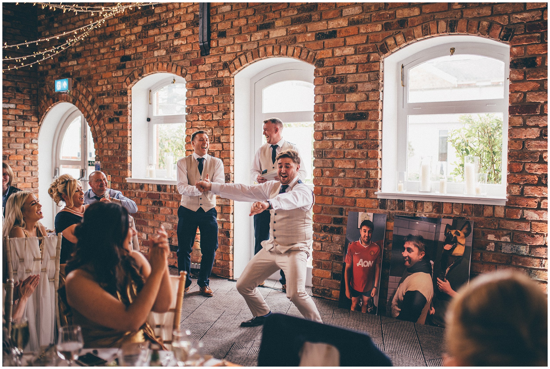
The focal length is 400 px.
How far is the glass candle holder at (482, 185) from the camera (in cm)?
346.1
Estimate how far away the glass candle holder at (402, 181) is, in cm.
374.4
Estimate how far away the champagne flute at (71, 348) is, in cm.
125.0
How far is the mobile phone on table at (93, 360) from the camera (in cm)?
132.4
